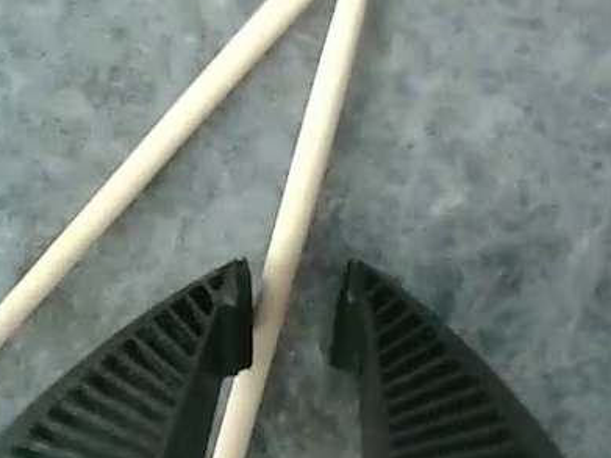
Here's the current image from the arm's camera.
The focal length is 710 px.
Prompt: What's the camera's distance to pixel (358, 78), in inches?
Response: About 6.1 in.

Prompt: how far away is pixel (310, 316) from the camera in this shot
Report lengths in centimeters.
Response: About 16.3 cm.

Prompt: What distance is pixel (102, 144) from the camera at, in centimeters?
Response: About 17.0 cm.

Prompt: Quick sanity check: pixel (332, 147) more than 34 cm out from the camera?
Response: No.

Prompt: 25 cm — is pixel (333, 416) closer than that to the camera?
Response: Yes.

